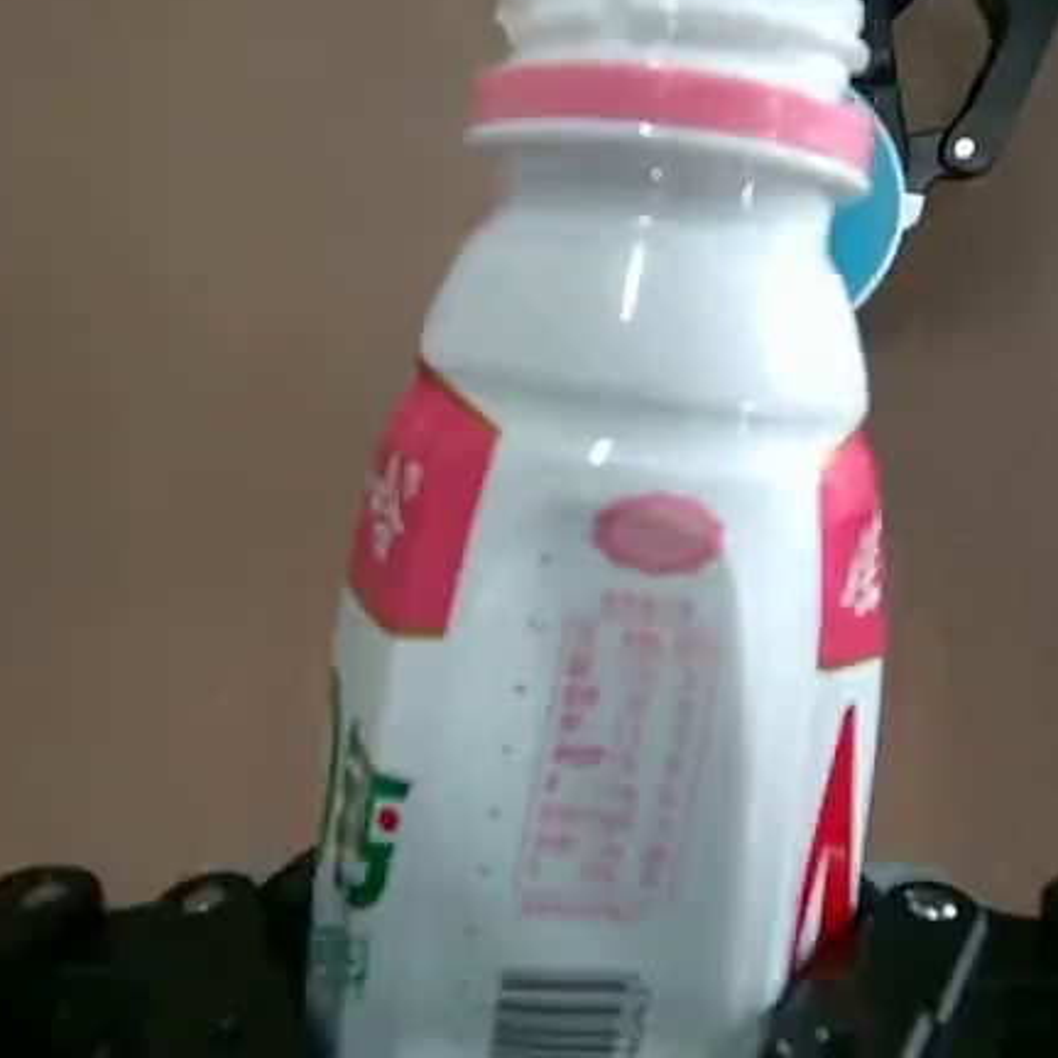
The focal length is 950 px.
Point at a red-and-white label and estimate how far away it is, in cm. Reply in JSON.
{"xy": [434, 446], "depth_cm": 8.7}
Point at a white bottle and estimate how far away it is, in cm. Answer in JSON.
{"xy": [608, 642], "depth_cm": 8.5}
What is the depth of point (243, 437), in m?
0.27
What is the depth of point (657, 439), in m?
0.08
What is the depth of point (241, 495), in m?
0.26
